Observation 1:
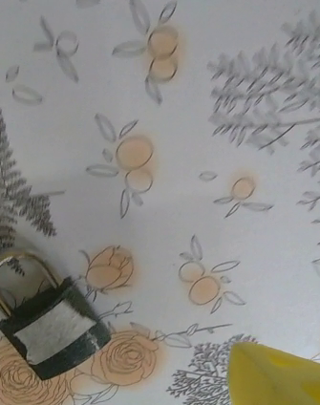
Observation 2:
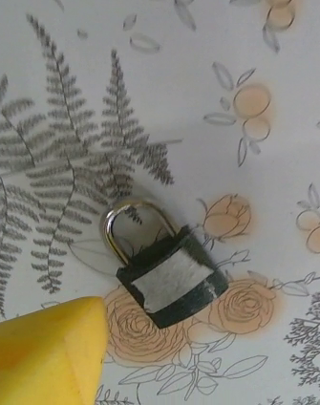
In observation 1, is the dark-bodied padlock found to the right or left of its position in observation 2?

left

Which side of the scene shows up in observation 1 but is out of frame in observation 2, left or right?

right

